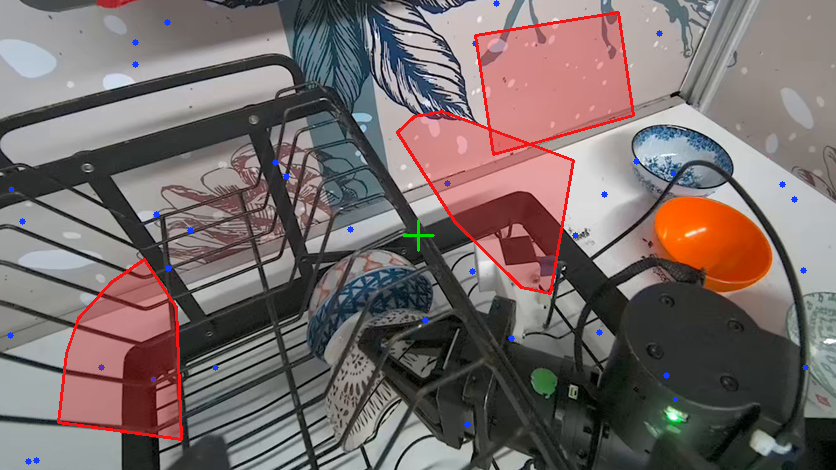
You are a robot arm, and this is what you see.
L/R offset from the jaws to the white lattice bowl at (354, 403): left: 5.4cm
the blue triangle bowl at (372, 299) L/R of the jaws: left
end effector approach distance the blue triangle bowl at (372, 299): 21.0cm
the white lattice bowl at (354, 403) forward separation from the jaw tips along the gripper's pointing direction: 14.6cm
